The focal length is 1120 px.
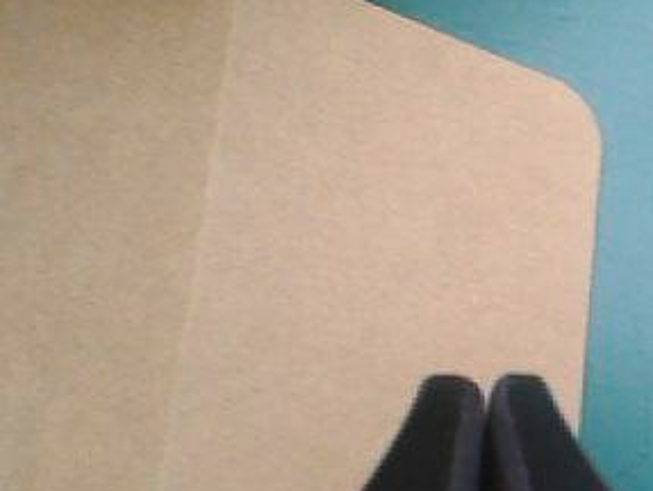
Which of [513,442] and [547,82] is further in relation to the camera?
[547,82]

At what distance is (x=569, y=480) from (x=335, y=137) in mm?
193

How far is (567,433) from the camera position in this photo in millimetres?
104

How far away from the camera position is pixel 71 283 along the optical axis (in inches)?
11.30

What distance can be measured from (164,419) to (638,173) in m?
0.128

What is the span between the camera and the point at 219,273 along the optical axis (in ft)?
0.921

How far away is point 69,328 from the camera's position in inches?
11.24

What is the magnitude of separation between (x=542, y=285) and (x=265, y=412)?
0.072 m

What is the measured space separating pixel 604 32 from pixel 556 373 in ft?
0.283

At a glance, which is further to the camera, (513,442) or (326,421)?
(326,421)

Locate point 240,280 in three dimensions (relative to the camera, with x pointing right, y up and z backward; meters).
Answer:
(-0.021, -0.008, -0.280)

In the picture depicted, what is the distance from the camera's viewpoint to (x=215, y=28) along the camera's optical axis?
11.41 inches

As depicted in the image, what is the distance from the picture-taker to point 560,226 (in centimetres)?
26.8

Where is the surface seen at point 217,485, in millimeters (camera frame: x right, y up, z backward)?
(-25, -56, -273)

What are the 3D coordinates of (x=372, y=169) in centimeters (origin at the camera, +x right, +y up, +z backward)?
(1.1, 1.9, -27.9)

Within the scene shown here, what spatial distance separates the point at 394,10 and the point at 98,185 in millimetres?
86

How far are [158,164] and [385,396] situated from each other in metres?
0.081

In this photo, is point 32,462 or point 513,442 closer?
point 513,442

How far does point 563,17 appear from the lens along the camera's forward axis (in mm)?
278

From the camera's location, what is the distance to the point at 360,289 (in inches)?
10.81

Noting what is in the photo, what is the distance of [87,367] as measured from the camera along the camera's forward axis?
0.929 ft
